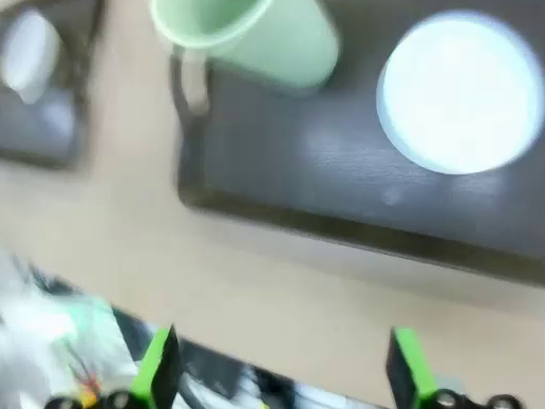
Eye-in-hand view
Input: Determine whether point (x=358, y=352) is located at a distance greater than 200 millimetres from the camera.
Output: yep
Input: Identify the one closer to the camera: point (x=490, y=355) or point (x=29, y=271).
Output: point (x=490, y=355)
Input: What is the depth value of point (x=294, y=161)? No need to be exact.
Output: approximately 359 millimetres
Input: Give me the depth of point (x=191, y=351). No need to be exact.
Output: approximately 612 millimetres
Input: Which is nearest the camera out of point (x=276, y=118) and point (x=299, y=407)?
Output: point (x=276, y=118)
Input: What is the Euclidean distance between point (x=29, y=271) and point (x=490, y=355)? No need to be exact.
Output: approximately 920 millimetres
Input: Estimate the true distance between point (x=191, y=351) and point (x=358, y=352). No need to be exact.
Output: approximately 358 millimetres
